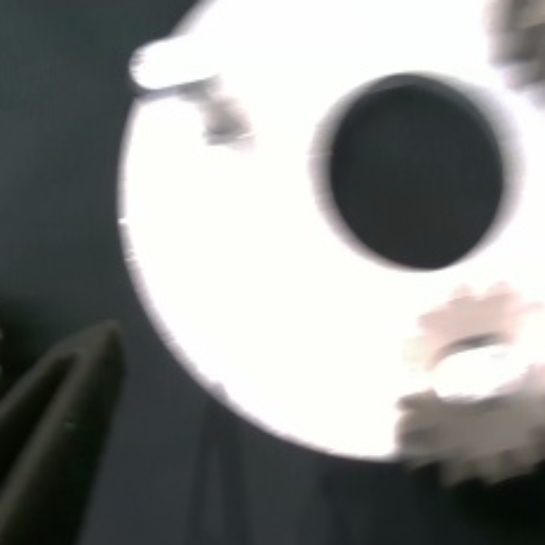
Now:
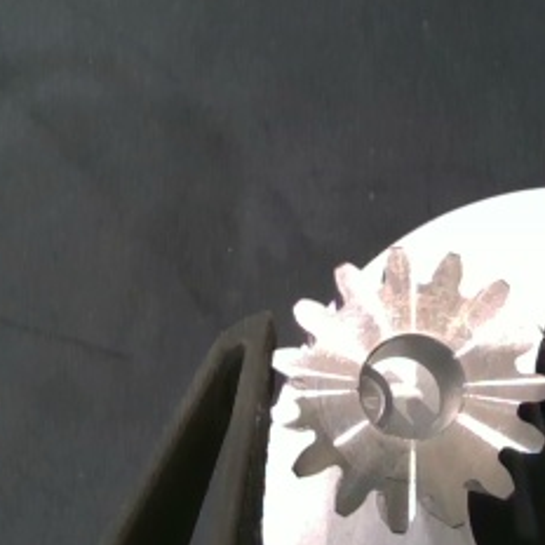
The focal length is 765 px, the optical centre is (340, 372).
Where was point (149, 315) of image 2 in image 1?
[32, 69]
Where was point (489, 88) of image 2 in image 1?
out of view
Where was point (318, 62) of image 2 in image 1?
out of view
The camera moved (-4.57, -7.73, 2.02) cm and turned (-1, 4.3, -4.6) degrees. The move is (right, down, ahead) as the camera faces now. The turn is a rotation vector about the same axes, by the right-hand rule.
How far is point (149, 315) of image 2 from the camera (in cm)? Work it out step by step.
Same point in image 1: (32, 69)
Lens distortion: small
Corrected for the turn = (32, 69) rotated by (1, -4.3, 4.6) degrees = (-12, 16)
Shift in y = 16 - 315 = -299 px
Pixels from centre = 16 - 372 = -356 px
Depth = (focal length · move down - pixels from centre · move ahead) / shift = (765 · (-7.73) - (-356) · 2.02) / (-299) = (-5913.45 - (-719.12)) / (-299) = -5194.33 / (-299) = 17.4 cm
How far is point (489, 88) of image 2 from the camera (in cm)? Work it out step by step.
Same point in image 1: out of view, so can't triangulate
Depth ≈ 17.8 cm
